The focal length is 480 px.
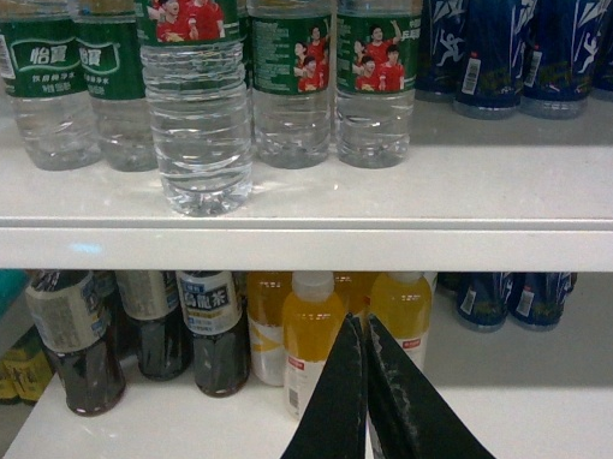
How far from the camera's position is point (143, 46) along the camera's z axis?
272 millimetres

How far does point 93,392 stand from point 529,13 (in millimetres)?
593

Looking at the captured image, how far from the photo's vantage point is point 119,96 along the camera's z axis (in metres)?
0.355

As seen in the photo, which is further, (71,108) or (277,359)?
(277,359)

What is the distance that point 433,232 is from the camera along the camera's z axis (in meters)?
0.315

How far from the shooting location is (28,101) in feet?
1.189

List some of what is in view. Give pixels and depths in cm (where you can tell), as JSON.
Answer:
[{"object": "yellow juice bottles", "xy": [313, 337], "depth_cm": 46.1}, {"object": "water", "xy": [194, 66]}]

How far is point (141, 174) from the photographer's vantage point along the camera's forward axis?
38.7 cm

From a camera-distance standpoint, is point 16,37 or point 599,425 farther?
point 599,425

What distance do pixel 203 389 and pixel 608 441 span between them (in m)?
0.445

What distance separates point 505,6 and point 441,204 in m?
0.237

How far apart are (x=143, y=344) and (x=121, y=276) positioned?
93mm

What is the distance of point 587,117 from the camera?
504mm

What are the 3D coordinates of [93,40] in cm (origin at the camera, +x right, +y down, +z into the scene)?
(-15.0, -13.3, 33.5)

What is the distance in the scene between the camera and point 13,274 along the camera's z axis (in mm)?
620

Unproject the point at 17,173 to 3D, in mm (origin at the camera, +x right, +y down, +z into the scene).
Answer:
(-236, -46, 392)

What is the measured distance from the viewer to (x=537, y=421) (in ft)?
1.739
